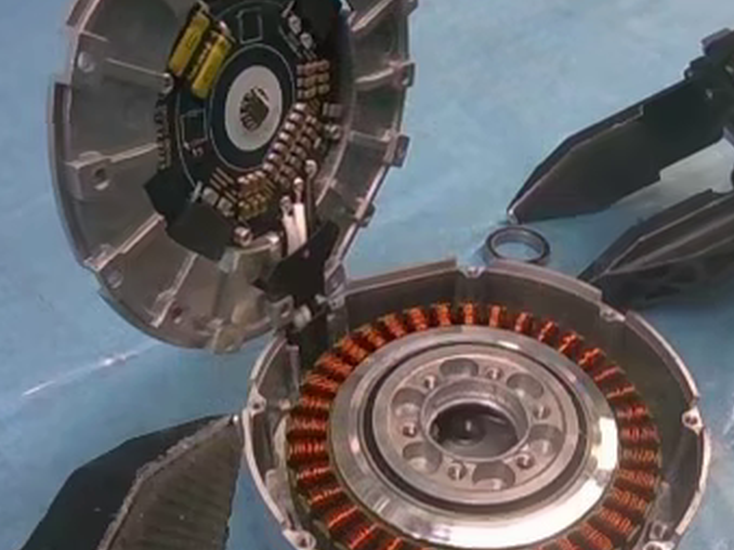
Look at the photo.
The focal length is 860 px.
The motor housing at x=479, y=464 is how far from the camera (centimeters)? about 16.3 cm
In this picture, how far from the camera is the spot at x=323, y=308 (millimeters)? about 192 mm
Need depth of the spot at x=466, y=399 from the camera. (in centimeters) about 17.9 cm
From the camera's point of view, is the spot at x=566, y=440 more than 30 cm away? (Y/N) N
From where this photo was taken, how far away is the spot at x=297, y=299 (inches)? about 7.3 in
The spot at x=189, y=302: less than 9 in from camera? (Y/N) Y
